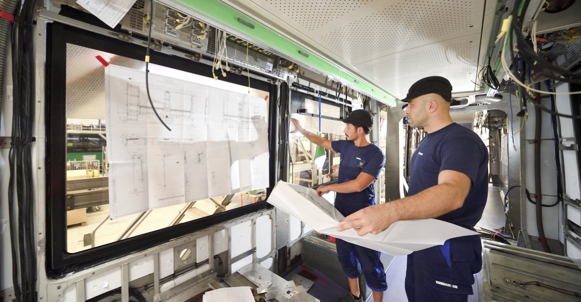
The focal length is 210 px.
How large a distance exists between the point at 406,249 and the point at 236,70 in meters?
1.72

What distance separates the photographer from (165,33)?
4.15ft

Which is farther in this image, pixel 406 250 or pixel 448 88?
pixel 448 88

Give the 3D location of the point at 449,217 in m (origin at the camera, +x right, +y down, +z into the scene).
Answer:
(0.94, 0.39, 1.22)

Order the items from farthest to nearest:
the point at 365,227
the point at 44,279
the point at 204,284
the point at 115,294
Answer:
1. the point at 204,284
2. the point at 115,294
3. the point at 44,279
4. the point at 365,227

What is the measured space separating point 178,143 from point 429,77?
1.67m

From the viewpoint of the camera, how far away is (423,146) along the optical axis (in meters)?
1.38

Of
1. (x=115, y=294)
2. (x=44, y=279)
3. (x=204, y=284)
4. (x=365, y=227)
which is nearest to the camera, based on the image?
(x=365, y=227)

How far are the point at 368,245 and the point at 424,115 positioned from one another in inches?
34.8

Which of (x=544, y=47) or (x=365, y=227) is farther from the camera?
(x=544, y=47)

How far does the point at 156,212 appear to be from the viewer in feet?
4.98

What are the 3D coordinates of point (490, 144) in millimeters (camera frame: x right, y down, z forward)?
(6903, -208, 7145)

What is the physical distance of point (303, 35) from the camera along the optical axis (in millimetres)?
1423

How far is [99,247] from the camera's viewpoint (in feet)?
3.93

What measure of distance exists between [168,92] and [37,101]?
1.89ft

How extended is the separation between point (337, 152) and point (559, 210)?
2380 mm

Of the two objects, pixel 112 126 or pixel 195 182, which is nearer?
pixel 112 126

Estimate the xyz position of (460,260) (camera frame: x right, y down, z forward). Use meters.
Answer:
(0.97, 0.63, 1.18)

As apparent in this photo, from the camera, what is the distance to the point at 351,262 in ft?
6.68

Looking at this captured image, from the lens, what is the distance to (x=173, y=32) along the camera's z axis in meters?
1.30

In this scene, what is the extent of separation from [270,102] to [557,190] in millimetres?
3153

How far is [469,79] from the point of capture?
223 cm

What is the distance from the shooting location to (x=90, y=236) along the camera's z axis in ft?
4.07
